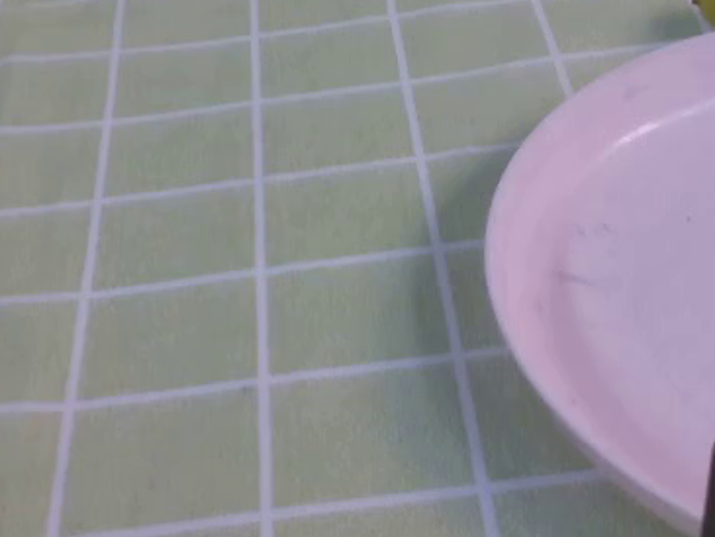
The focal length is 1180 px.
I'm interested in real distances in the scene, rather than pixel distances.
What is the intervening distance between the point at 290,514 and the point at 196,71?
18.2 centimetres

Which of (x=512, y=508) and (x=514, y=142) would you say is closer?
(x=512, y=508)

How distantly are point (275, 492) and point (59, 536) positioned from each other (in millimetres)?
48

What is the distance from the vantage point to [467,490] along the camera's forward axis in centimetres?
25.8

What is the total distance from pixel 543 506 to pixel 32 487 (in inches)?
4.58

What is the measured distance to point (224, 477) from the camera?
0.27 meters

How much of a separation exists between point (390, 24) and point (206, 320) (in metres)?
0.14

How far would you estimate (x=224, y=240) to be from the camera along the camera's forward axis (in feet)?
1.08

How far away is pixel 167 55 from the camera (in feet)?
1.31

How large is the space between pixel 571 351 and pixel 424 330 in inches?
1.50

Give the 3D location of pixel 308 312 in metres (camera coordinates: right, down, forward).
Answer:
(-0.013, 0.011, 0.305)

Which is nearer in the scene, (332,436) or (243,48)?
(332,436)

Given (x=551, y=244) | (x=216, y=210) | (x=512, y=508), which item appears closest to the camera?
(x=512, y=508)

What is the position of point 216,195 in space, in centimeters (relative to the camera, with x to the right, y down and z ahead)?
(-4.1, -2.1, 34.4)

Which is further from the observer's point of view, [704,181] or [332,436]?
[704,181]

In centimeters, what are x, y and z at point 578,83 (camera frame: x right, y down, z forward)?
(6.7, -5.7, 36.2)

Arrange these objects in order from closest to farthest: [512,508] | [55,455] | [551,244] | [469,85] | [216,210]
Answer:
1. [512,508]
2. [55,455]
3. [551,244]
4. [216,210]
5. [469,85]

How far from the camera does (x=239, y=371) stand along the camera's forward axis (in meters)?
0.29

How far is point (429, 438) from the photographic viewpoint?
270mm

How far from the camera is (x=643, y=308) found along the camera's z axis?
28.8 cm

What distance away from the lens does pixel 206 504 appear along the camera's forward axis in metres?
0.26

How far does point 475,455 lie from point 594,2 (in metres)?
0.19

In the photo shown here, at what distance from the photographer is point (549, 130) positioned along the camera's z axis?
0.32m
